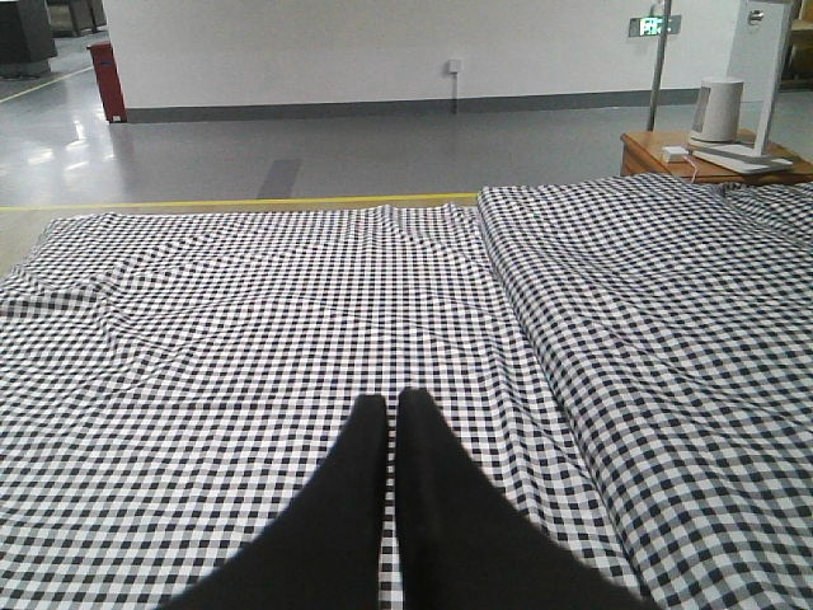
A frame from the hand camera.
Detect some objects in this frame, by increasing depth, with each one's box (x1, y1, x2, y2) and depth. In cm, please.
1. black and white checkered tablecloth: [480, 175, 813, 609], 86.4 cm
2. black and white checkered tablecloth: [0, 206, 639, 609], 89.5 cm
3. white cylindrical container: [690, 78, 744, 144], 184.0 cm

